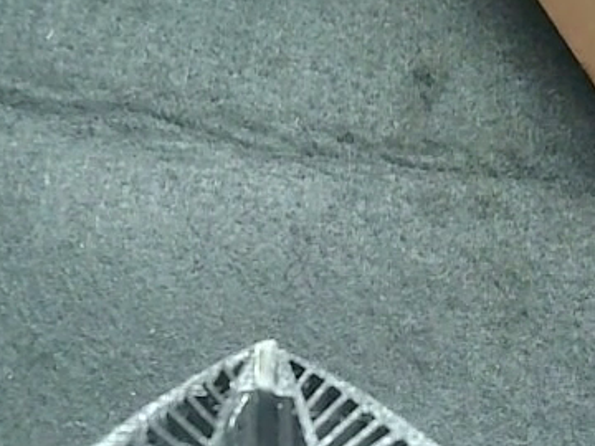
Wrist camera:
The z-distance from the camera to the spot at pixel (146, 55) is 20.0 centimeters.
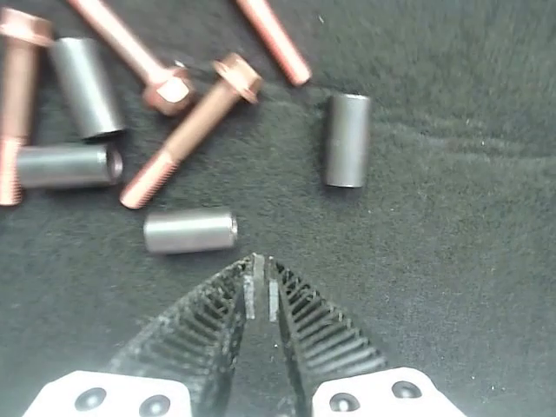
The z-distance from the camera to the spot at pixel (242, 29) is 16.2 centimeters.
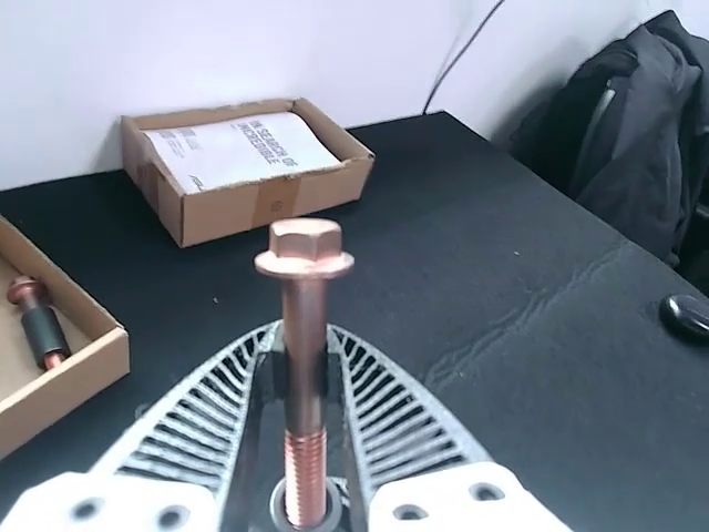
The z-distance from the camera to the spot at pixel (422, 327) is 42.2 centimeters.
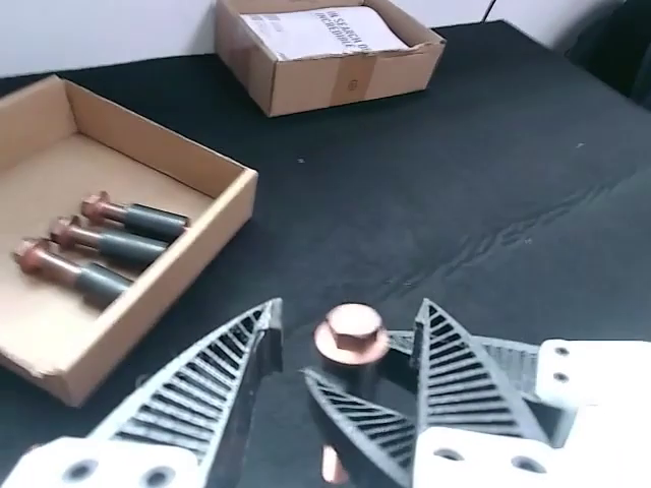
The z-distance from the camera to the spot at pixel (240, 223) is 30.1 centimeters.
